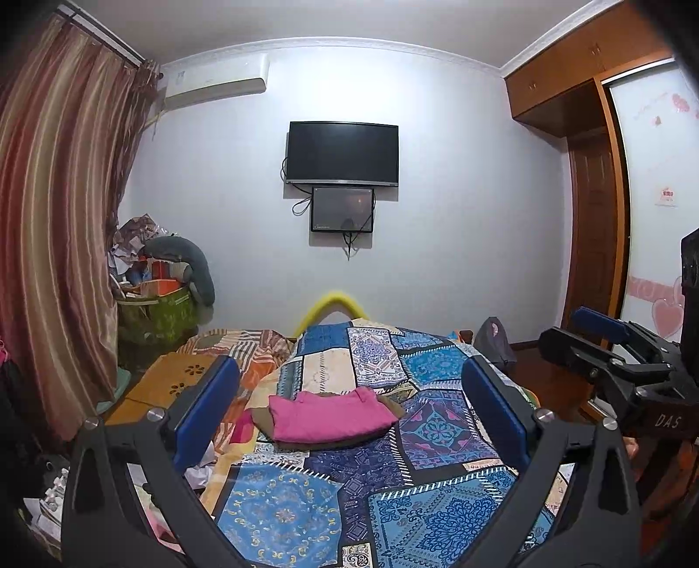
> Need depth of the pink pants seen at (330,417) from the camera. [feet]
1.8 feet
> How far is point (200,353) from where the picture was taken (feet)?
3.3 feet
> Depth ordering question: the green bin seen at (160,313) in front of the wall TV seen at (343,153) relative to the camera?
yes
> What's the camera's distance to the brown garment seen at (398,411) (feet)?
1.9 feet
